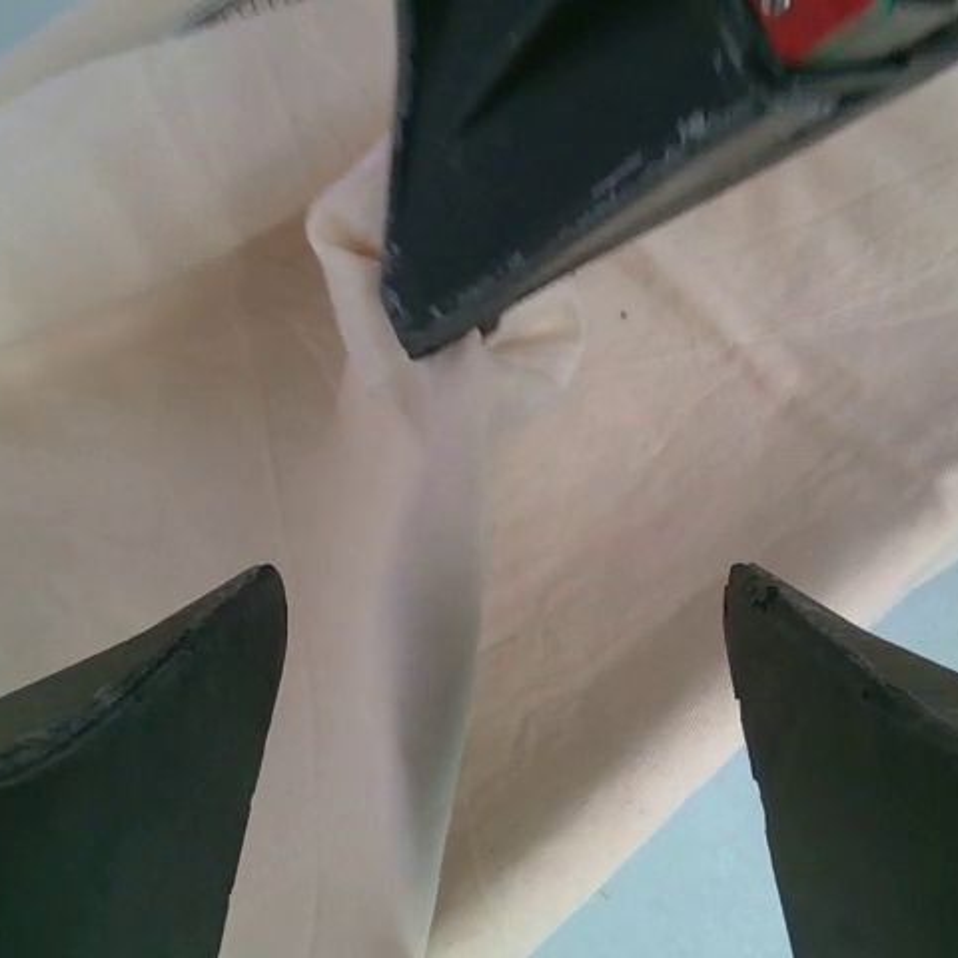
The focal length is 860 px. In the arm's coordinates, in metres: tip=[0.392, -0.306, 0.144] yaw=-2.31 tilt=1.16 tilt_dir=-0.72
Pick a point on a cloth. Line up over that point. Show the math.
Cloth: pixel (46, 394)
Going straight down, the gripper lands at: (522, 631)
Error right in the image ≈ -0.138 m
Error up in the image ≈ 0.070 m
Image right, in the arm's axes = (cos(yaw), sin(yaw)) = (cos(-2.31), sin(-2.31)) = (-0.674, -0.739)
Image up, in the arm's axes = (-sin(yaw), cos(yaw)) = (0.739, -0.674)
Move = error right × image right + error up × image up = -0.138 × (-0.674, -0.739) + 0.070 × (0.739, -0.674) = (0.145, 0.055) m
New position = tip + move = (0.392, -0.306) + (0.145, 0.055) = (0.537, -0.251) m
Distance to move = √(0.145² + 0.055²) = 0.155 m
Lined up to begin with (within 0.02 m)? 0.155 ≥ 0.02, so no
